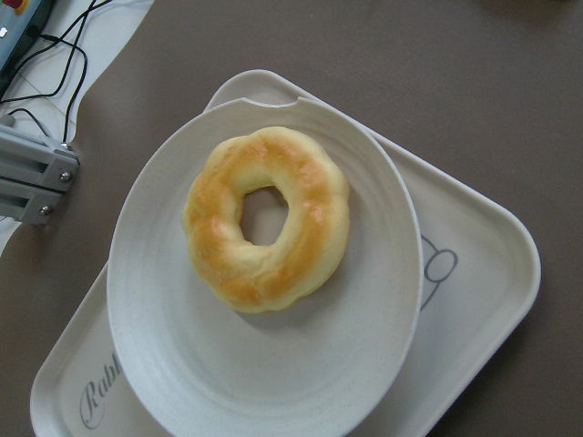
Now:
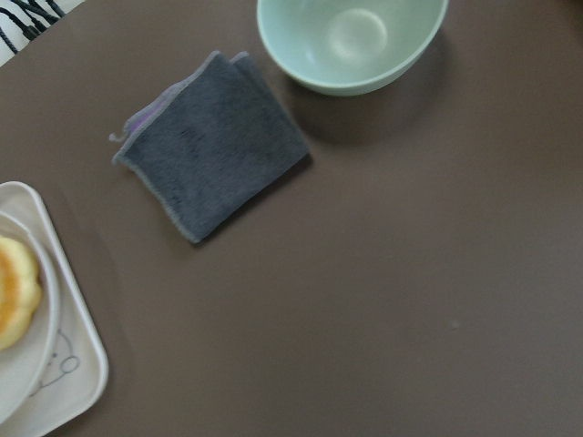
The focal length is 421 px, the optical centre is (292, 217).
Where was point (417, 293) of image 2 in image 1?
out of view
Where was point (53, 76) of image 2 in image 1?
out of view
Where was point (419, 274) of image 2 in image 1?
out of view
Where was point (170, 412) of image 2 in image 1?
out of view
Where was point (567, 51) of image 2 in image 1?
out of view
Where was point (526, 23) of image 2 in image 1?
out of view
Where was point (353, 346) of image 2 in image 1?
out of view
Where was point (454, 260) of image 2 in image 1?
out of view
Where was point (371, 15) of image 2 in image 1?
out of view
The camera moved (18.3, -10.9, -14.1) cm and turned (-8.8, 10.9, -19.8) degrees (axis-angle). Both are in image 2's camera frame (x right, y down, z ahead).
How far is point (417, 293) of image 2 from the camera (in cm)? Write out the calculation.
Match in image 1: out of view, so can't triangulate
Estimated depth: about 31.0 cm
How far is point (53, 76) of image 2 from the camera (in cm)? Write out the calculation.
Match in image 1: out of view, so can't triangulate
Estimated depth: about 41.7 cm
